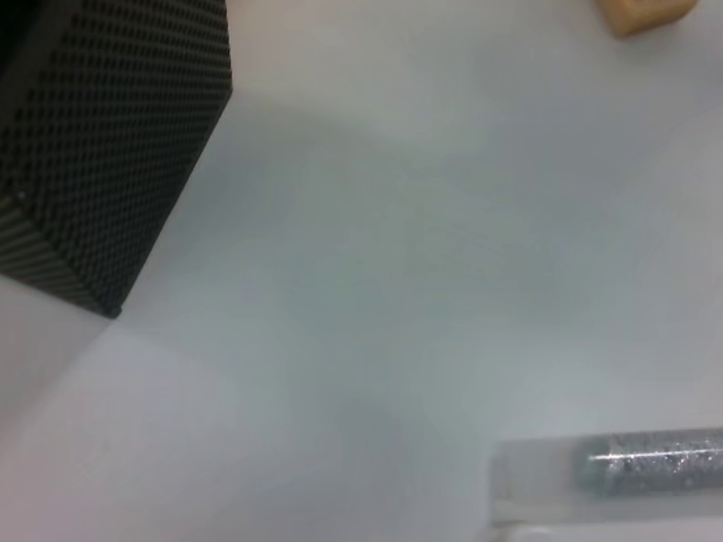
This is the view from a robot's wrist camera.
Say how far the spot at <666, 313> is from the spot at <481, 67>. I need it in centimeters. ~8.3 cm
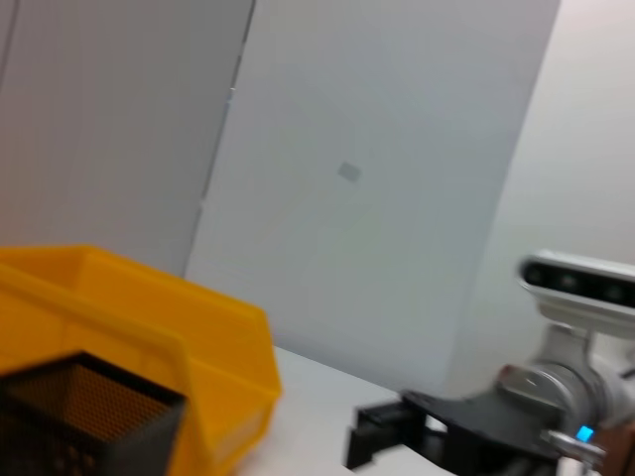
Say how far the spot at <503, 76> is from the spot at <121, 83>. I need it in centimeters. ~47.4 cm
